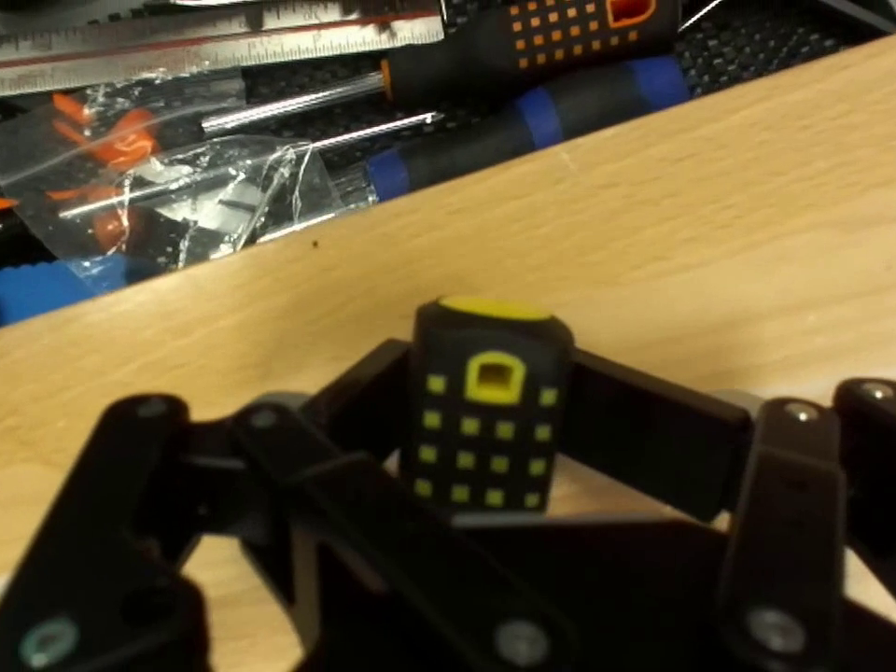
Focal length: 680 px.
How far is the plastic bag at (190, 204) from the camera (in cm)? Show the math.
Actual size ≈ 12.2 cm
Edges: (49, 248), (323, 164)
Size in the image = sqrt((323 - 49)^2 + (248 - 164)^2) = 287 px
Depth = focal length * actual size / size in the image = 680 * 12.2 / 287 = 28.9 cm
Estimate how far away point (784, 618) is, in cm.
6.9
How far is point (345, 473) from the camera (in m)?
0.10
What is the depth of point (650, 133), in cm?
16.6
